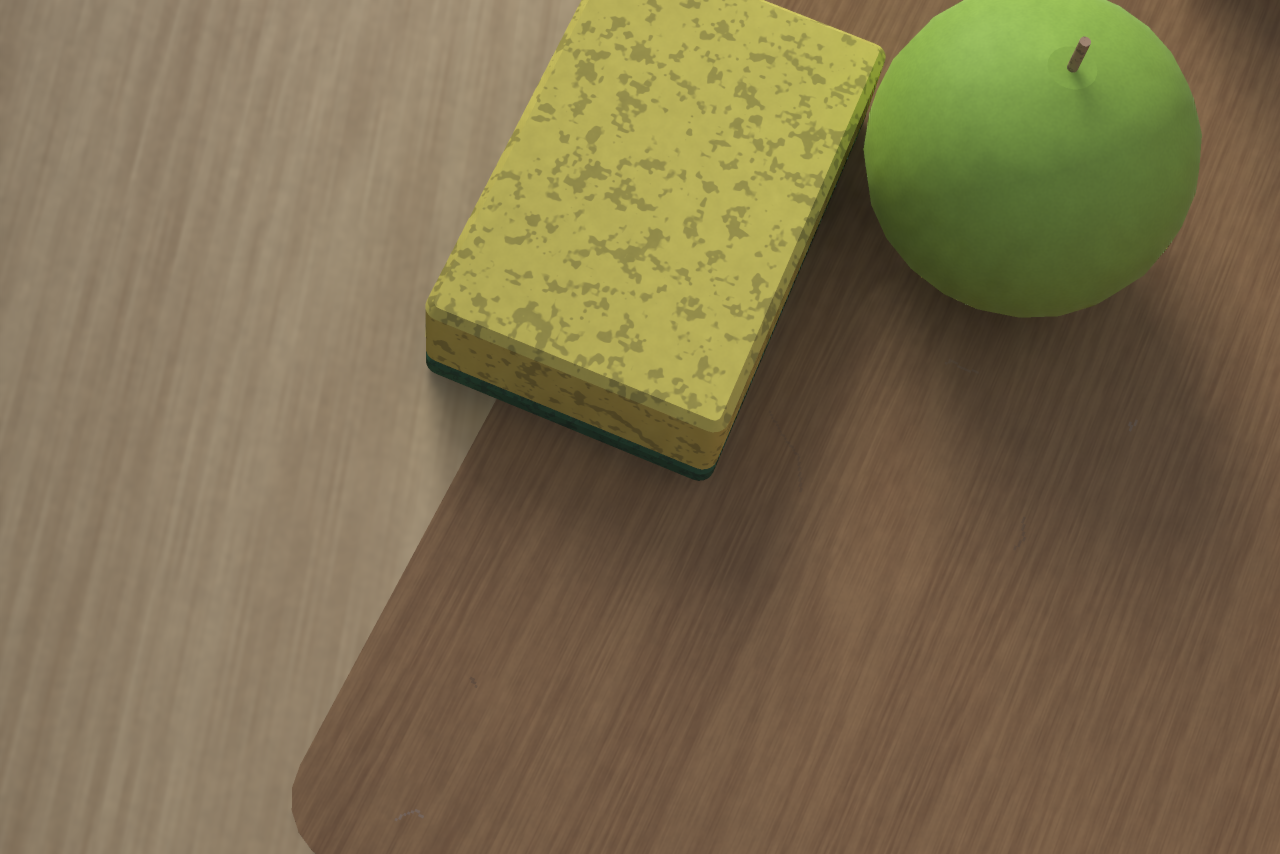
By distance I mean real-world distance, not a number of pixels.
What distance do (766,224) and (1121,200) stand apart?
0.263ft

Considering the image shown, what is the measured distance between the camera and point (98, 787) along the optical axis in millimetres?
453

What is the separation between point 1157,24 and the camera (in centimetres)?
55.8

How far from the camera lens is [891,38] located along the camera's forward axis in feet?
1.801

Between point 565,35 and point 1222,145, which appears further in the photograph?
point 1222,145

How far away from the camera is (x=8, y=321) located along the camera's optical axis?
0.495m

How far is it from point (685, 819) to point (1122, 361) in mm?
159

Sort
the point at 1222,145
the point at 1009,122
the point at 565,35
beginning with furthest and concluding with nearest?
the point at 1222,145 → the point at 565,35 → the point at 1009,122

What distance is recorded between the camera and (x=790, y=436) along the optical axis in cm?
50.1

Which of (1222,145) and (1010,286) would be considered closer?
(1010,286)

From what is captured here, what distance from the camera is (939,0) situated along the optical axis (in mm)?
555

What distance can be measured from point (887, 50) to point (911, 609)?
0.153m

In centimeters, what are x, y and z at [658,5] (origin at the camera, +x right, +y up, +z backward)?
(0.4, 10.2, -50.9)

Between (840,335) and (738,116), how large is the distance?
0.059 m

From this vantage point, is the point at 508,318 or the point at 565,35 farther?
the point at 565,35

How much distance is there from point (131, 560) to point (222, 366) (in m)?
0.052

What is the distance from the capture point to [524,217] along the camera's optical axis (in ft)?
1.582

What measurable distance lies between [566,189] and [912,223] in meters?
0.080

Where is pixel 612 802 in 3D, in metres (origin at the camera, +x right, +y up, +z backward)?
(-0.006, -0.082, -0.461)

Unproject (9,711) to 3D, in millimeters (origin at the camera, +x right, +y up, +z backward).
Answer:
(-137, -62, -458)

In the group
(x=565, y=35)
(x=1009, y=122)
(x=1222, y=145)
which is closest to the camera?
(x=1009, y=122)

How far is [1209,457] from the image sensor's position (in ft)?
1.667

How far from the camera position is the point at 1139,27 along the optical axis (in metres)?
0.478
